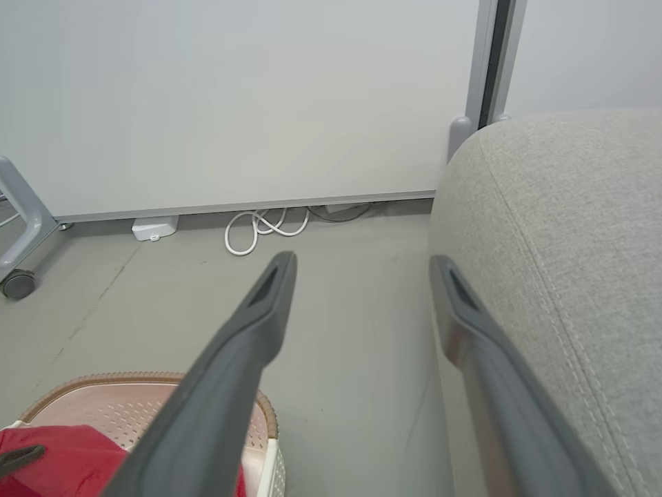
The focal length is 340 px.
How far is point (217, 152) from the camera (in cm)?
67.1
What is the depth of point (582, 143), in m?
0.293
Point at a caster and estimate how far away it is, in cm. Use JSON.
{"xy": [17, 285], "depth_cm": 66.8}
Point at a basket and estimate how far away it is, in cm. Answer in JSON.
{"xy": [112, 401], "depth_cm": 38.5}
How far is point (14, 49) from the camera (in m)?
0.530
